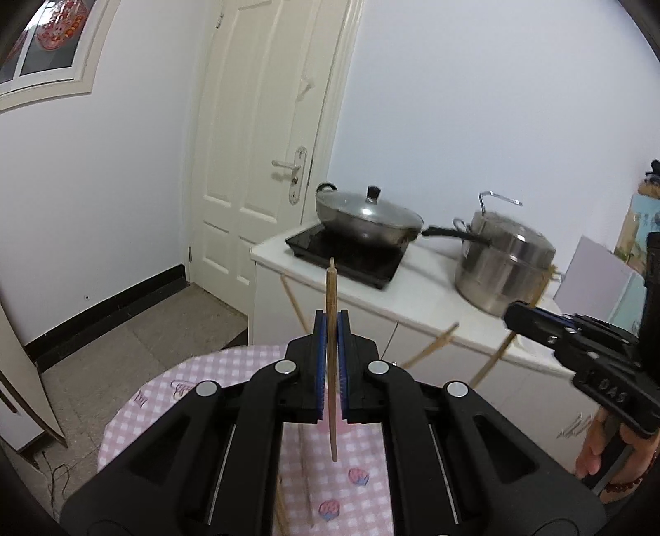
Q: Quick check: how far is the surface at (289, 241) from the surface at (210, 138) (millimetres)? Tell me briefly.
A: Looks like 1014 millimetres.
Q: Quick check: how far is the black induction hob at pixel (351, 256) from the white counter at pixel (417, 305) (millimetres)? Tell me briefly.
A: Looks like 203 millimetres.
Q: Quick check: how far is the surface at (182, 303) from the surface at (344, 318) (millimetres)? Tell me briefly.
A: Looks like 1669 millimetres.
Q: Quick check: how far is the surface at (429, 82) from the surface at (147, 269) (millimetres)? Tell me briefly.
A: Looks like 1823 millimetres.
